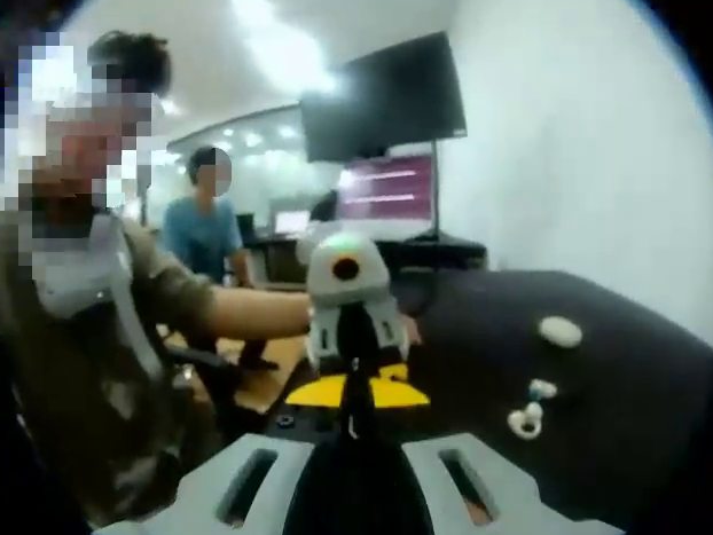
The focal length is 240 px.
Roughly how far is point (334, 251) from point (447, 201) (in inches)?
80.02

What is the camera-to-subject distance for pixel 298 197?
2.723 metres

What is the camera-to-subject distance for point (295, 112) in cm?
249.1

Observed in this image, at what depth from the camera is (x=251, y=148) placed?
2.669 metres

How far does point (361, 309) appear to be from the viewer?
0.756 ft

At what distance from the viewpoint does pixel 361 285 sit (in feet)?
0.732

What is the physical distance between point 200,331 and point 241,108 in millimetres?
3394

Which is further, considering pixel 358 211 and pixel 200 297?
pixel 358 211

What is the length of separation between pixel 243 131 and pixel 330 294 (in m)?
3.371

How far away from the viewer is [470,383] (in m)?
0.188

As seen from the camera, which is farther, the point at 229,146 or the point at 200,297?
the point at 229,146

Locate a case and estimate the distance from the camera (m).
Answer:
(559, 330), 0.210 m

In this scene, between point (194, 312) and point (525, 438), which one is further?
point (194, 312)

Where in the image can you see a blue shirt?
(209,231)

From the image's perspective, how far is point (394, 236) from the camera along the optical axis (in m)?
0.543

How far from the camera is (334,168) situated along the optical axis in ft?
8.530

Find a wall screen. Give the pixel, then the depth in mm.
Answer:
[386, 105], 634 mm

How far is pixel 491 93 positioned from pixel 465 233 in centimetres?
99.4

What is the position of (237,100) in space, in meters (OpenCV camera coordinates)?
(-1.603, -2.251, 2.403)

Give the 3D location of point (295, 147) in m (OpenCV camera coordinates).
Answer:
(-0.741, -1.449, 2.604)
